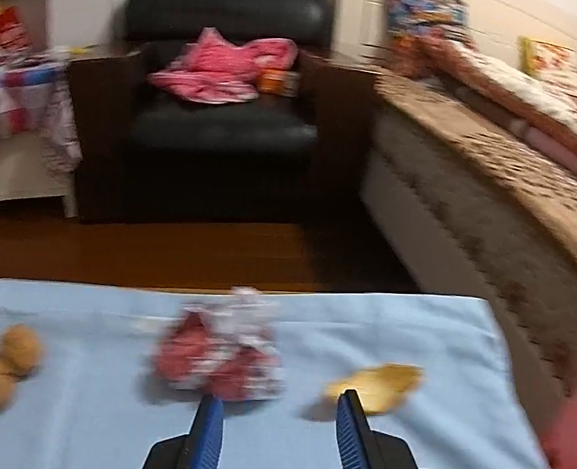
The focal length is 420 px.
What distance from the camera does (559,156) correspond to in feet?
2.83

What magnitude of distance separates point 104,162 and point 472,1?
1750mm

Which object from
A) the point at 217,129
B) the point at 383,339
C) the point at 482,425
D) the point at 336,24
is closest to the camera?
the point at 482,425

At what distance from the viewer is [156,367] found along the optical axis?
264mm

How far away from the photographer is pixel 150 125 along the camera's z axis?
1.15m

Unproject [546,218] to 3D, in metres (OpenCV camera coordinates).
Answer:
(0.440, -0.042, 0.620)

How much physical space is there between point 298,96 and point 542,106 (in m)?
0.81

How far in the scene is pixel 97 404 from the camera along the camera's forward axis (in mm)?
232

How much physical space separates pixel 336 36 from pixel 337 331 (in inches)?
64.80

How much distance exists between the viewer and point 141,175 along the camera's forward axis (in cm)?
122.0

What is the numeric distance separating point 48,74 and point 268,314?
1.16m

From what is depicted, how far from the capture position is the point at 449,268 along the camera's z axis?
35.81 inches

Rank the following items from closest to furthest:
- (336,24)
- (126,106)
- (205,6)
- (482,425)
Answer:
(482,425) < (126,106) < (205,6) < (336,24)

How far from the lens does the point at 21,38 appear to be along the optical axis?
4.820 ft

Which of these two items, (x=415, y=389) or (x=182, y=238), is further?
(x=182, y=238)

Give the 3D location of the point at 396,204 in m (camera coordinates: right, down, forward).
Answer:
(0.311, -0.091, 1.174)

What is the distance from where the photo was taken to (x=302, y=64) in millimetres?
1398

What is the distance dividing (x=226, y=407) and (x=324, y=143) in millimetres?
1106

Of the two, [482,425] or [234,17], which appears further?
[234,17]

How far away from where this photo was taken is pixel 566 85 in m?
1.72

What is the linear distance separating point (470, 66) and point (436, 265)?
71.9 cm

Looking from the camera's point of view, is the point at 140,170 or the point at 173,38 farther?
the point at 173,38

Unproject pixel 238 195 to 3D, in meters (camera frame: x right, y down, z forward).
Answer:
(-0.157, -0.124, 1.312)
